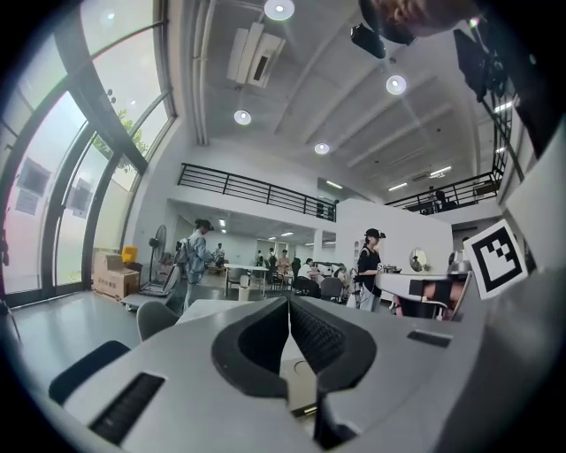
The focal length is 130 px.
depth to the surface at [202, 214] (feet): 16.8
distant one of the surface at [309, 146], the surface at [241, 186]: surface at [309, 146]
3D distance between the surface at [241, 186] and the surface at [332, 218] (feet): 13.1
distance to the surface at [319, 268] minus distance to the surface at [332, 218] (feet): -5.3
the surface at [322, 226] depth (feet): 16.6
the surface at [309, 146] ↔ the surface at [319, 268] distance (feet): 17.3
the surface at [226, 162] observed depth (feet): 13.8
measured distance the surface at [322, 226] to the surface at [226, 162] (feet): 14.0
